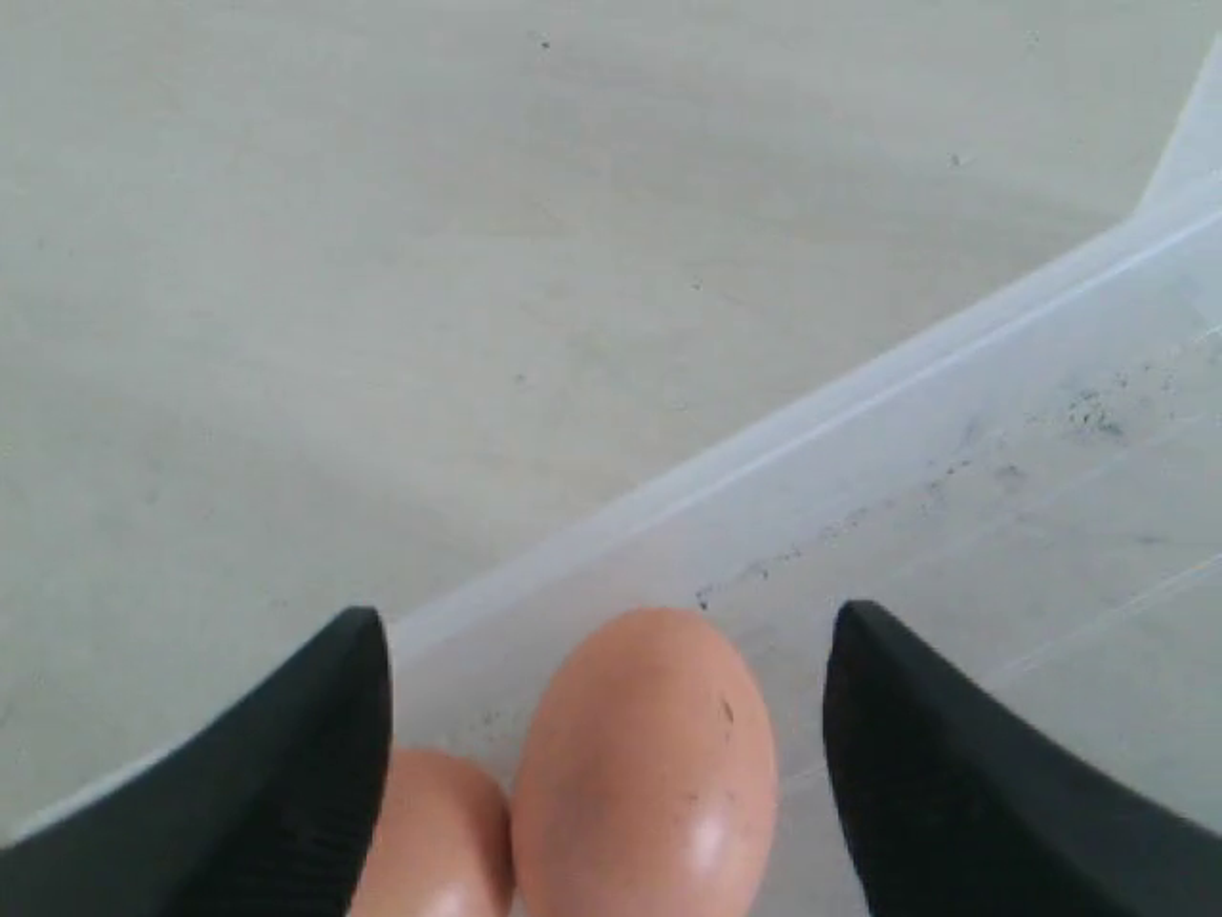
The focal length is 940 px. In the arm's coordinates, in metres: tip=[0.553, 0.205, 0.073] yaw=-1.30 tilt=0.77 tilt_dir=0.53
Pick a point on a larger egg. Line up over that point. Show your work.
Larger egg: at (648, 767)
Going straight down, the gripper lands at: (642, 690)
Gap right in the picture ≈ 0.001 m
Gap up in the picture ≈ -0.011 m
Picture right, in the arm's axes = (cos(yaw), sin(yaw)) = (cos(-1.30), sin(-1.30)) = (0.267, -0.964)
Picture up, in the arm's axes = (-sin(yaw), cos(yaw)) = (0.964, 0.267)
Move = gap right × picture right + gap up × picture up = 0.001 × (0.267, -0.964) + (-0.011) × (0.964, 0.267) = (-0.010, -0.004) m
Goal = tip + move = (0.553, 0.205) + (-0.010, -0.004) = (0.543, 0.201) m
Distance to move = √((-0.010)² + (-0.004)²) = 0.011 m
Lined up before the move (within 0.02 m)? 0.011 < 0.02, so yes
